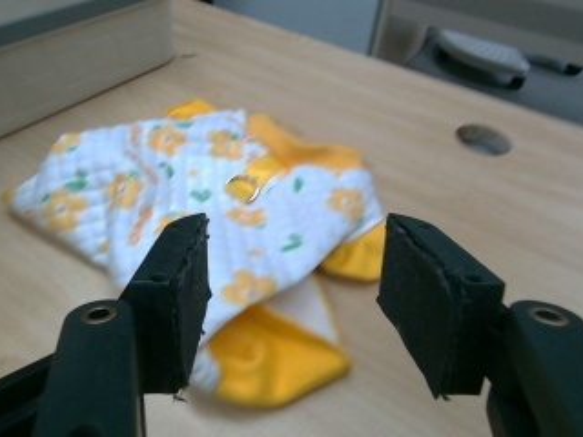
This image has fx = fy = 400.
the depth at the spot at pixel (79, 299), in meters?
0.23 m

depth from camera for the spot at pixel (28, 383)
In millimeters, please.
59 mm

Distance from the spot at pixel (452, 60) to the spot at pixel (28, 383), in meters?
2.00 m

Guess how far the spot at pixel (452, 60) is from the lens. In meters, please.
1.77 m

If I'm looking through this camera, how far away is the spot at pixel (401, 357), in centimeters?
22 cm

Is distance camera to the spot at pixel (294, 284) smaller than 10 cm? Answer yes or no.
No

